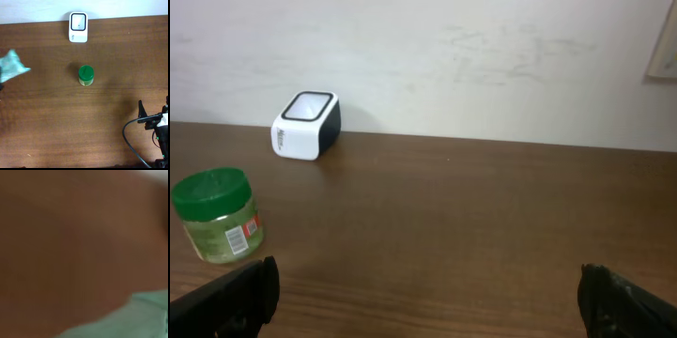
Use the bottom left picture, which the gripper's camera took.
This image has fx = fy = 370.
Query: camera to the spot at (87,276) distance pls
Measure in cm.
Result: Depth: 47.7 centimeters.
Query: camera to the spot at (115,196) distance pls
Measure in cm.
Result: Depth: 55.7 centimeters.
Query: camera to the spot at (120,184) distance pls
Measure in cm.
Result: Depth: 57.2 centimeters.
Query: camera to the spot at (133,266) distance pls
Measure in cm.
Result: Depth: 51.3 centimeters.
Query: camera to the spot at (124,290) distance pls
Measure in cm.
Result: Depth: 49.0 centimeters.
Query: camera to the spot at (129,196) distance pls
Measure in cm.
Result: Depth: 56.8 centimeters.
